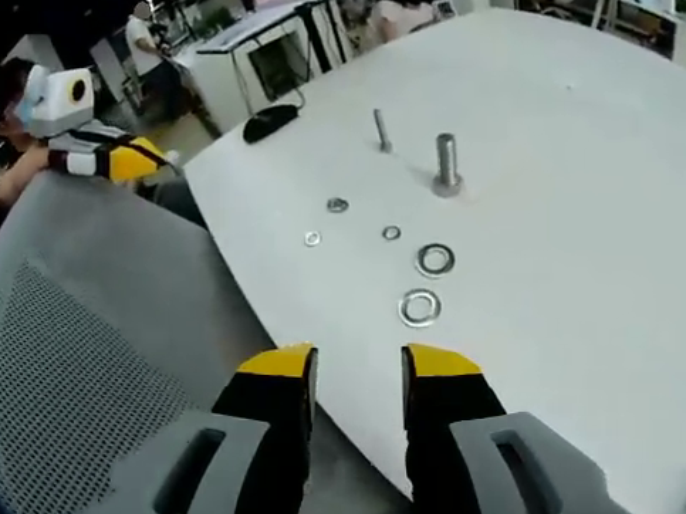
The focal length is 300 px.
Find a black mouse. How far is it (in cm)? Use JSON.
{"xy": [273, 117], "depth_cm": 51.1}
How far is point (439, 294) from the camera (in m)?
0.242
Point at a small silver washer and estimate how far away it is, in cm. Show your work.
Position in the image: (421, 321)
Opposite edges: (399, 308), (441, 308)
Span in pixels = 441 - 399 = 42 px
Real span: about 3.5 cm
Depth = focal length * real span / span in pixels = 300 * 3.5 / 42 = 25.0 cm
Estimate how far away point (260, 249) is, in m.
0.336
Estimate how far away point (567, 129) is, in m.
0.328
